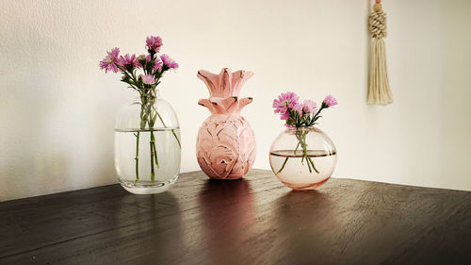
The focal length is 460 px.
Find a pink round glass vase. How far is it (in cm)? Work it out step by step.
Pixel: (302, 157)
Endpoints: (269, 156), (336, 159)
Apparent size = √((336 − 269)² + (159 − 156)²) = 67 px
Actual size ≈ 10.0 cm
Distance = focal length × actual size ÷ apparent size = 460 × 10.0 ÷ 67 = 68.7 cm
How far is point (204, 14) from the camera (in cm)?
93.7
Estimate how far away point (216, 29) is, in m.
0.966
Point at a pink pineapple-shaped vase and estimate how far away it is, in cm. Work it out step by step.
Pixel: (225, 127)
Endpoints: (224, 68), (226, 178)
Apparent size = √((226 − 224)² + (178 − 68)²) = 110 px
Actual size ≈ 18.9 cm
Distance = focal length × actual size ÷ apparent size = 460 × 18.9 ÷ 110 = 79.0 cm
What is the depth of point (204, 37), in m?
0.937
